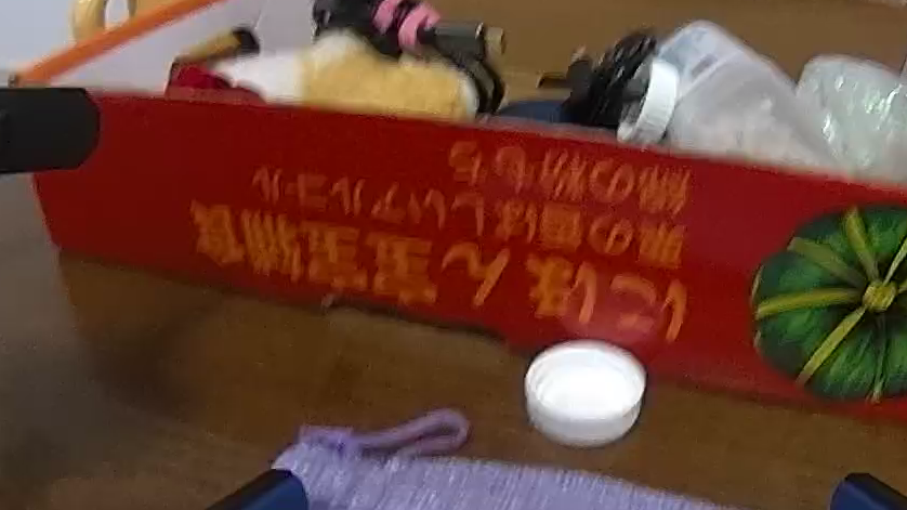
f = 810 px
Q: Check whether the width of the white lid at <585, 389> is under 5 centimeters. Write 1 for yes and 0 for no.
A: 1
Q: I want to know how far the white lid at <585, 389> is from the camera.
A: 20.2 centimeters.
